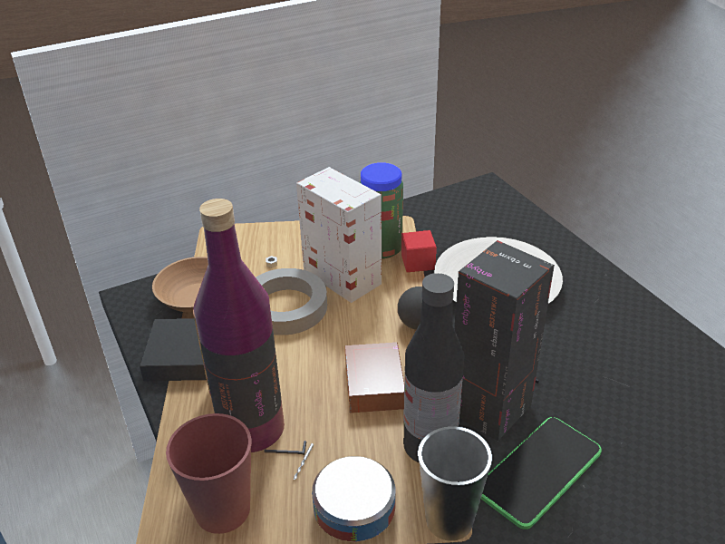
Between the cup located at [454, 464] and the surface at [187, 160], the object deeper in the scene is the surface at [187, 160].
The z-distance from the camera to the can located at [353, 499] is 77 centimeters.
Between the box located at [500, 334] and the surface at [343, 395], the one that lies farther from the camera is the surface at [343, 395].
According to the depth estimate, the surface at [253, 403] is 81 centimeters from the camera.
